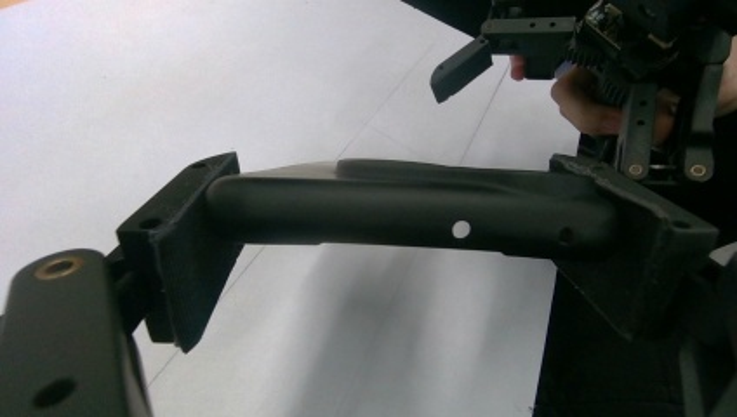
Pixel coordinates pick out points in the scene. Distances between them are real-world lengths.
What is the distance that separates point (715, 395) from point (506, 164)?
1.058 ft

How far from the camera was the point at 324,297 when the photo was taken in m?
0.243

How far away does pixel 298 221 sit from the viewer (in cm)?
8.0

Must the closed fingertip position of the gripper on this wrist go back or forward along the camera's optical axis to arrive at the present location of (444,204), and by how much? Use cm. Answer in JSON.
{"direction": "back", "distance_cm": 3.0}

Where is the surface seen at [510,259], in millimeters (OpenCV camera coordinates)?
(113, 41, 300)

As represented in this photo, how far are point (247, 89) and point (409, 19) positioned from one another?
0.818ft

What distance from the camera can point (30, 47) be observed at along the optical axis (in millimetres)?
295

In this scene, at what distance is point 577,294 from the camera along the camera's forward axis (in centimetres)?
29.8

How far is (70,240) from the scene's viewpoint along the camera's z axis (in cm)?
22.2

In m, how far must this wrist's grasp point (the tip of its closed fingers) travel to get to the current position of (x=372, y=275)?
0.161

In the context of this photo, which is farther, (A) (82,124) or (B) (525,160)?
(B) (525,160)

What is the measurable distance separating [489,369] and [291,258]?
0.488 ft

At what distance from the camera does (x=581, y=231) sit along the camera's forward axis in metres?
0.077

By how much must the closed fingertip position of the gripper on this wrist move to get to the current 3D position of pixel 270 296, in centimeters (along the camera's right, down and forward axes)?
(-6.6, 5.9, 12.7)

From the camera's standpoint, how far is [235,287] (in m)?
0.232

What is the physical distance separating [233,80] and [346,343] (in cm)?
24.5

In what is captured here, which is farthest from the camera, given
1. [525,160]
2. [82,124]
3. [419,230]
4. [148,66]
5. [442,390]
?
[525,160]

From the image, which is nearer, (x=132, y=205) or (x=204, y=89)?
(x=132, y=205)

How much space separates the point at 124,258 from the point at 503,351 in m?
0.244

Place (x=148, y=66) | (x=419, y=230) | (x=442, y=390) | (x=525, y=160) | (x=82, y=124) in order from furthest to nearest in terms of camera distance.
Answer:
(x=525, y=160) > (x=148, y=66) > (x=82, y=124) > (x=442, y=390) > (x=419, y=230)

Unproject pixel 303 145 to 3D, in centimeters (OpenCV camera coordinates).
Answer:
(-5.4, -5.3, 31.2)

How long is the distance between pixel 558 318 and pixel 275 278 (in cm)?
21.0

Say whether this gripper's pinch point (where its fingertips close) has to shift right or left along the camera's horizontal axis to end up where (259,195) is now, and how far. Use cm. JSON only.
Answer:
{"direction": "left", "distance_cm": 2.8}

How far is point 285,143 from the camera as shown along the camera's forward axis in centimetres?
30.8

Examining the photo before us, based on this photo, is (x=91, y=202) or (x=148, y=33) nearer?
(x=91, y=202)

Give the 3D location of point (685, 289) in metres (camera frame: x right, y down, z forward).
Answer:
(0.061, 0.015, 0.071)

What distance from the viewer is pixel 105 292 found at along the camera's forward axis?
0.061 meters
